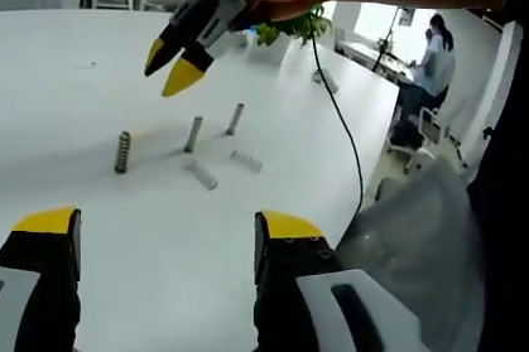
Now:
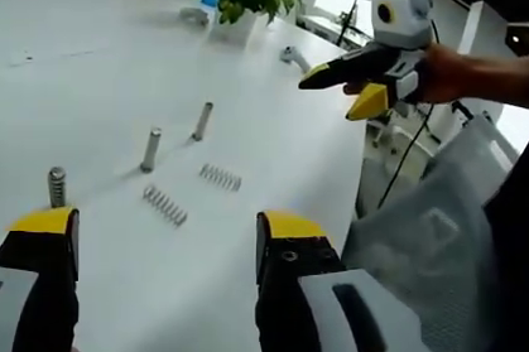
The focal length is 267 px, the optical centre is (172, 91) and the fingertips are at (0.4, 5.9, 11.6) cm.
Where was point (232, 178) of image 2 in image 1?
[256, 163]
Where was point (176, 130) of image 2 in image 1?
[212, 124]
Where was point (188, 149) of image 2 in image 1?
[222, 139]
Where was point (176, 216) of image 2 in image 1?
[209, 183]
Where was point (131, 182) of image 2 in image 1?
[174, 159]
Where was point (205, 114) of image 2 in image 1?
[237, 113]
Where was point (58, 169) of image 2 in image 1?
[126, 133]
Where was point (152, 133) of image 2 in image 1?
[196, 117]
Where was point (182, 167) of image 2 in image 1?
[216, 151]
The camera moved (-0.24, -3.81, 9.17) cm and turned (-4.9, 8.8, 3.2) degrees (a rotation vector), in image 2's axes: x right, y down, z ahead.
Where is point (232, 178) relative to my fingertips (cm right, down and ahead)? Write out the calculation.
Match in image 1: (256, 163)
Lens distortion: small
With the camera's turn undone = (256, 163) rotated by (4.9, -8.8, -3.2) degrees = (215, 133)
Shift in y = 133 - 178 = -45 px
Pixels from centre = 133 - 91 = 42 px
Depth = (focal length * move down - pixels from centre * move ahead) / shift = (267 * (-3.81) - 42 * 9.17) / (-45) = (-1017.27 - 385.14) / (-45) = -1402.41 / (-45) = 31.2 cm
Right of the camera: about 7.5 cm
Down from the camera: about 10.8 cm
Offset = (right, down, depth) - fingertips = (7.5, 10.8, 31.2) - (0.4, 5.9, 11.6) = (7.1, 4.9, 19.6) cm
Between the fingers? no
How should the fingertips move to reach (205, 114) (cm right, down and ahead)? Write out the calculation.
Match in image 1: (237, 113)
Lens distortion: small
With the camera's turn undone = (237, 113) rotated by (4.9, -8.8, -3.2) degrees = (195, 87)
Shift in y = 87 - 114 = -27 px
Pixels from centre = 87 - 91 = -4 px
Depth = (focal length * move down - pixels from centre * move ahead) / shift = (267 * (-3.81) - (-4) * 9.17) / (-27) = (-1017.27 - (-36.68)) / (-27) = -980.59 / (-27) = 36.3 cm
Right of the camera = (x - centre x) * depth / focal length = (205 - 172) * 36.3 / 267 = 4.5 cm
Down from the camera = (y - centre y) * depth / focal length = (114 - 91) * 36.3 / 267 = 3.1 cm
Offset = (right, down, depth) - fingertips = (4.5, 3.1, 36.3) - (0.4, 5.9, 11.6) = (4.1, -2.8, 24.7) cm
Between the fingers? no
